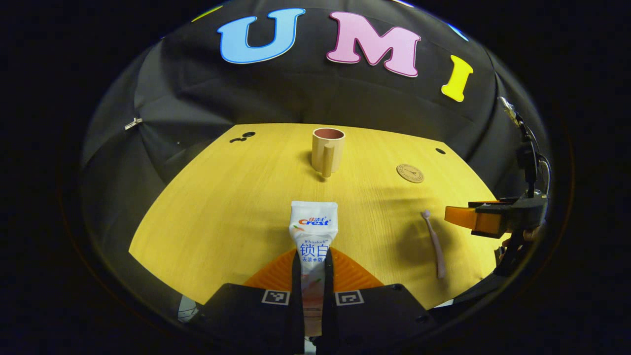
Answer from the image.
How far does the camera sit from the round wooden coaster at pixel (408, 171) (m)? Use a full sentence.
The round wooden coaster at pixel (408, 171) sits 0.407 m from the camera.
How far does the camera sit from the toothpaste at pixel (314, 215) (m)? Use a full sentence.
The toothpaste at pixel (314, 215) sits 0.147 m from the camera.
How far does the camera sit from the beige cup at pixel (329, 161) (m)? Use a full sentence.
The beige cup at pixel (329, 161) sits 0.331 m from the camera.
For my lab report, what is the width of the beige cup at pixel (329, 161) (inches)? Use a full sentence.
The beige cup at pixel (329, 161) is roughly 2.7 in across.
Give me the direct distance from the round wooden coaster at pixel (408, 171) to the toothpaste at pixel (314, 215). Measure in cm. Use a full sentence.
The round wooden coaster at pixel (408, 171) and the toothpaste at pixel (314, 215) are 38.5 cm apart.
